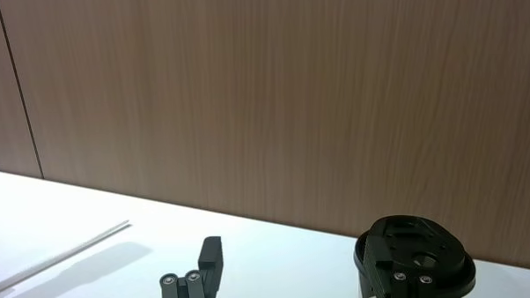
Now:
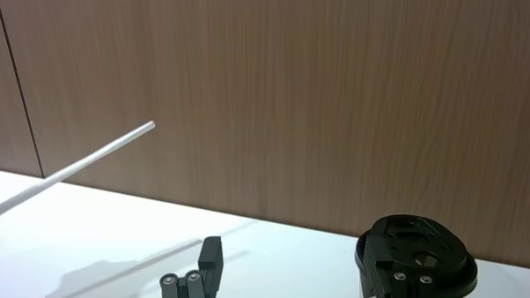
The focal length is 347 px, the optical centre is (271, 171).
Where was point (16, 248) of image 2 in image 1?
[15, 248]
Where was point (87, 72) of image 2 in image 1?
[86, 73]
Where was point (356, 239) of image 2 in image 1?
[355, 239]
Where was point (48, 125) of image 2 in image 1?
[48, 126]
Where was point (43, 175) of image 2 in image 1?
[43, 176]
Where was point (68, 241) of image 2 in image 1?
[67, 241]
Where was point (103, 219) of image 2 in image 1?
[102, 220]
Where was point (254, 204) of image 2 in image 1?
[253, 204]
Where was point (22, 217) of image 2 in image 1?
[21, 218]
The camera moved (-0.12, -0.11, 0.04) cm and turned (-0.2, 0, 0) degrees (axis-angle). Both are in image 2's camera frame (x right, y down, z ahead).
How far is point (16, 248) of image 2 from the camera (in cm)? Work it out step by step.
In image 1: (15, 248)
Lens distortion: small
Without the rotation = (15, 248) rotated by (0.2, 0, 0) degrees = (15, 247)
Shift in x = 15 - 16 = -1 px, too small to triangulate
Depth: about 43.6 cm
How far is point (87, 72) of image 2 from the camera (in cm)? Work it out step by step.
In image 1: (86, 73)
Lens distortion: small
Without the rotation = (86, 73) rotated by (0.2, 0, 0) degrees = (86, 72)
Shift in x = 86 - 87 = -1 px, too small to triangulate
Depth: about 51.3 cm
